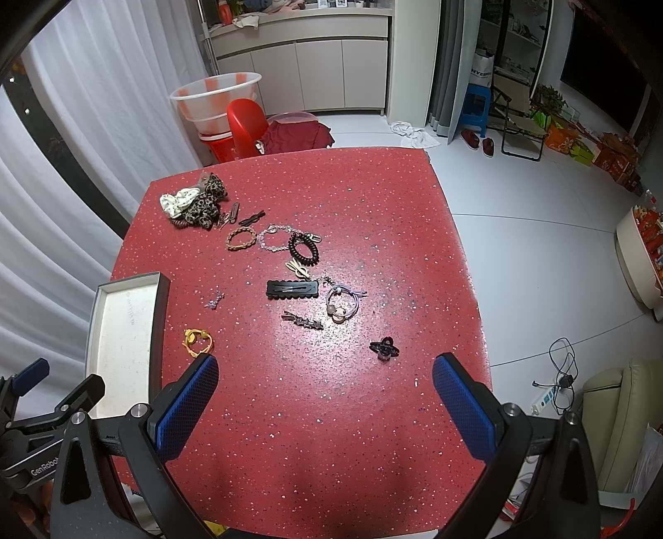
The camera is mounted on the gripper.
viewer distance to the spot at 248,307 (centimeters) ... 38.8
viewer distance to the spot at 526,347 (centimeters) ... 83.1
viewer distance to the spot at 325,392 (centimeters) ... 32.4
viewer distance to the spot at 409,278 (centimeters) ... 38.7
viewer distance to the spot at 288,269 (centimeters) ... 41.2
